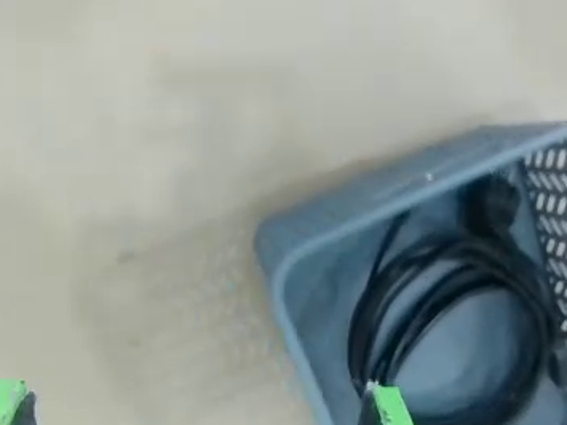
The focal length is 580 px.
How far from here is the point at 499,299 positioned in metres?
0.38

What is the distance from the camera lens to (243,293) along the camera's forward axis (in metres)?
0.39

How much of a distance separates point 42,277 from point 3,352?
6.1 centimetres

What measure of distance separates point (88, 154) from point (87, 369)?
0.15 m

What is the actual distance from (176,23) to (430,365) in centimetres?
28.7

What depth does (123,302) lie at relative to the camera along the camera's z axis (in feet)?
1.25

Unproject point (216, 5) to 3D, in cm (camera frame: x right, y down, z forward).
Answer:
(-4.2, -13.6, 36.3)

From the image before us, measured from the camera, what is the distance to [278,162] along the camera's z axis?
37.5 centimetres

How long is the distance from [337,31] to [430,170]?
0.12 metres

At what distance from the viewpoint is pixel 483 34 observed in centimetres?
36.1

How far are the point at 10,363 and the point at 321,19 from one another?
31.3cm

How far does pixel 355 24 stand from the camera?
36.3cm

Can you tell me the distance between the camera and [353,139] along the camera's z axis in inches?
14.62

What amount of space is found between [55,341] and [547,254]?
0.35m

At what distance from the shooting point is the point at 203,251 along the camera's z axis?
38.3cm

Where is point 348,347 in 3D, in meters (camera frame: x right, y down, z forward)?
(0.044, 0.089, 0.378)

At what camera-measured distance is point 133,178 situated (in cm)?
37.6

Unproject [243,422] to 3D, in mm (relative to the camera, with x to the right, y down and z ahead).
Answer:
(-27, 149, 395)
